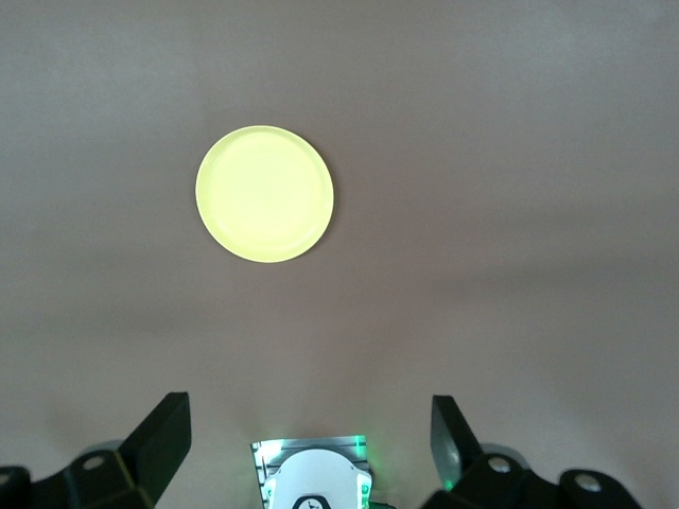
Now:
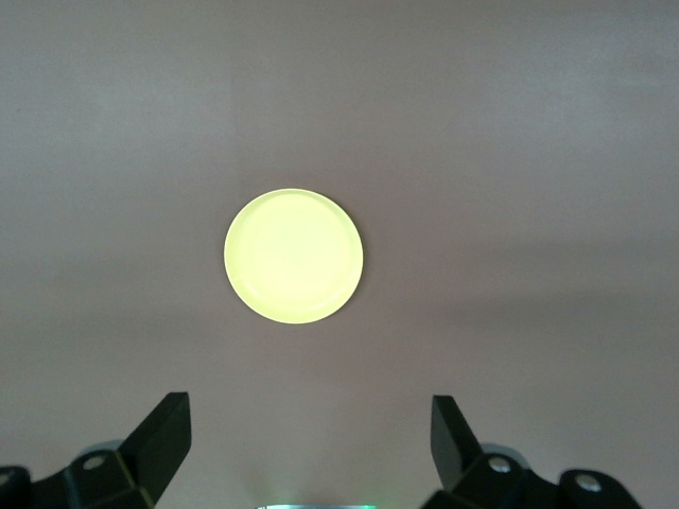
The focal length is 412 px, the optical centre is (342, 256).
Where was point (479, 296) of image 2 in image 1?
[450, 225]
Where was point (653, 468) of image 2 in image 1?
[623, 383]
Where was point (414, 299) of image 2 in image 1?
[387, 232]
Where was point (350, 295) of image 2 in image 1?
[323, 231]
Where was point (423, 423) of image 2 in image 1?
[404, 354]
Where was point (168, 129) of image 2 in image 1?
[128, 72]
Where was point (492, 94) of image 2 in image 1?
[454, 16]
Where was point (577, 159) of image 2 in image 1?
[542, 80]
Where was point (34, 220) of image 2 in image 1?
[3, 173]
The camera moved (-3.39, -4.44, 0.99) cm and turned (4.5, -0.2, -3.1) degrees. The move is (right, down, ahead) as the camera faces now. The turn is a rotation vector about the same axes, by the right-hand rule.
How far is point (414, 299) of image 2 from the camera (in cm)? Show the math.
In image 1: (387, 232)
Lens distortion: small
Without the rotation = (387, 232) rotated by (-4.5, 0.2, 3.1) degrees = (389, 267)
Parallax in y = 267 - 299 = -32 px
Pixels from centre = 267 - 256 = 11 px
Depth = (focal length × move down - pixels from centre × move ahead) / parallax = (412 × (-4.44) - 11 × 0.99) / (-32) = (-1829.28 - 10.89) / (-32) = -1840.17 / (-32) = 57.5 cm
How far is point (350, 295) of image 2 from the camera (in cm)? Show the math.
In image 1: (323, 231)
Lens distortion: small
Without the rotation = (323, 231) rotated by (-4.5, 0.2, 3.1) degrees = (325, 262)
Parallax in y = 262 - 295 = -33 px
Pixels from centre = 262 - 256 = 6 px
Depth = (focal length × move down - pixels from centre × move ahead) / parallax = (412 × (-4.44) - 6 × 0.99) / (-33) = (-1829.28 - 5.94) / (-33) = -1835.22 / (-33) = 55.6 cm
